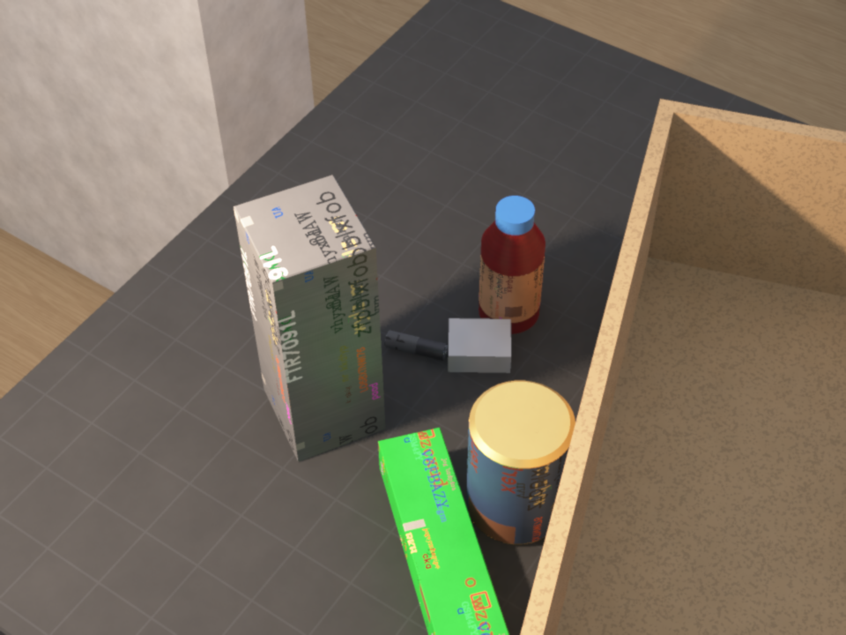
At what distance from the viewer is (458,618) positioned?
2.995ft

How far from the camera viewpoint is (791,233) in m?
1.101

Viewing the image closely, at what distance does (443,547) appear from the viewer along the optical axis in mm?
948

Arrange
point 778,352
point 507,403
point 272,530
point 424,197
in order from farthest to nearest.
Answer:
point 424,197
point 778,352
point 272,530
point 507,403

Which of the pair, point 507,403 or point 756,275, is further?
point 756,275

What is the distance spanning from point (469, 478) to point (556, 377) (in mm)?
157

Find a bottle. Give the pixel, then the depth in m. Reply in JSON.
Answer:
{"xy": [512, 265], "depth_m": 1.054}

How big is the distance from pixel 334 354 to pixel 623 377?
0.259m

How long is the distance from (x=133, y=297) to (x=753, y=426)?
1.723 ft

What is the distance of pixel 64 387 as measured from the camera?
108.8 centimetres

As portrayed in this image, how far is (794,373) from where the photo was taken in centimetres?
108.7

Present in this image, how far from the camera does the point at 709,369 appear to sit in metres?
1.090

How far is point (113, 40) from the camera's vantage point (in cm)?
179.8

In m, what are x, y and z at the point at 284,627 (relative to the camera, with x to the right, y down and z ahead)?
(-0.098, 0.219, 0.951)

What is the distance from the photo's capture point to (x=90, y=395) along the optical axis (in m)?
1.083

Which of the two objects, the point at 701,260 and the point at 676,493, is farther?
the point at 701,260

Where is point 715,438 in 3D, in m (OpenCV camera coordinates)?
(0.228, 0.094, 1.047)

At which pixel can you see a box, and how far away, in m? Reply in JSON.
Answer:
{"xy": [315, 314], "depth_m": 0.919}

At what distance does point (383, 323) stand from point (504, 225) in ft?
0.499
